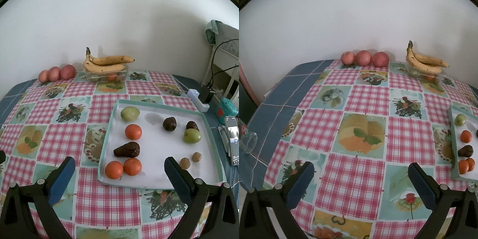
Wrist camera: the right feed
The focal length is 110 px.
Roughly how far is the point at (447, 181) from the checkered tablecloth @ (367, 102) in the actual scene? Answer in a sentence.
From the point at (447, 181) to the checkered tablecloth @ (367, 102) it is 307 mm.
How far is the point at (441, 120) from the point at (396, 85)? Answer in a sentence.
The vector from the point at (441, 120) to the point at (396, 85) has a length of 196 mm.
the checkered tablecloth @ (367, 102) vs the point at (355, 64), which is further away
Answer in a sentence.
Comparing the point at (355, 64) and the checkered tablecloth @ (367, 102), the more distant object is the point at (355, 64).
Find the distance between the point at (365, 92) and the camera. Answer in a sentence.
The picture puts the point at (365, 92) at a depth of 362 mm.
